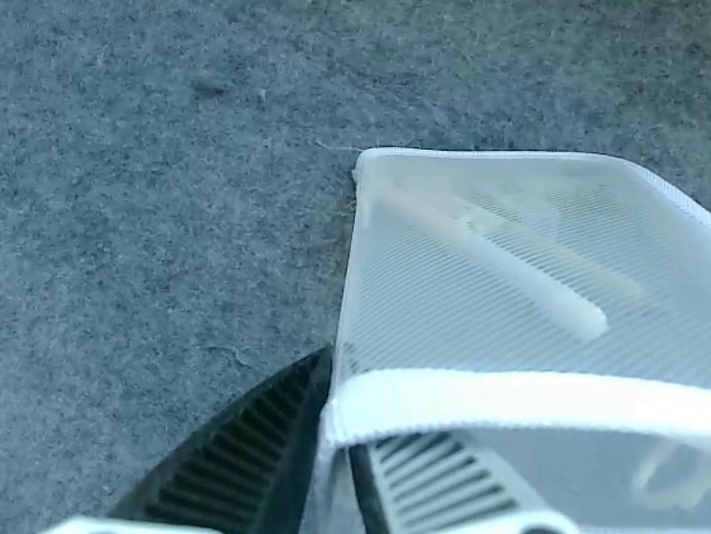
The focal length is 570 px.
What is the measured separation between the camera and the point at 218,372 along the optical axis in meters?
0.29

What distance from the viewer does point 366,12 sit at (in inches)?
11.84

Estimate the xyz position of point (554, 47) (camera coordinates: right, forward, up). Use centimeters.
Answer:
(10.1, 29.5, 11.1)

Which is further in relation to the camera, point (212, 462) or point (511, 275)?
point (511, 275)

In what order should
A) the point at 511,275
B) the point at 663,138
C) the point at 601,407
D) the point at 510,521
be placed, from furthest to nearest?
the point at 663,138
the point at 511,275
the point at 601,407
the point at 510,521

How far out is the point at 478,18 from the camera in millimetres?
298

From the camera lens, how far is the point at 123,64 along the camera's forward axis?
30.5 centimetres

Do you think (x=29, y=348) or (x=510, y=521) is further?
(x=29, y=348)

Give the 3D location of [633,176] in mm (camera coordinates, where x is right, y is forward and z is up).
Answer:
(136, 283, 44)

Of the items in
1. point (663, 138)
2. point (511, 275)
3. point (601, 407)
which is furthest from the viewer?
point (663, 138)

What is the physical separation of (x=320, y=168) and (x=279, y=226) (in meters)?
0.04

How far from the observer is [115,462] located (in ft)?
0.95

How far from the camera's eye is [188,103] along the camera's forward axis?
30.2 centimetres

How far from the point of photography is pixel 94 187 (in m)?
0.30

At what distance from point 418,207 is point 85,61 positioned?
7.64 inches

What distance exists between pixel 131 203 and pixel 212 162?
0.05 meters

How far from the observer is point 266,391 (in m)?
0.12

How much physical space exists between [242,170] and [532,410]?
0.23m

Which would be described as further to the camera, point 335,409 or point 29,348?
point 29,348

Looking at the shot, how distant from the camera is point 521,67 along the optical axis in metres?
0.29

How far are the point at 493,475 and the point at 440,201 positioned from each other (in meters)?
0.19

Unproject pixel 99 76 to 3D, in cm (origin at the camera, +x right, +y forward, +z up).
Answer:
(-13.5, 30.5, 10.0)

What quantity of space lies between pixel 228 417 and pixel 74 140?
0.25 meters
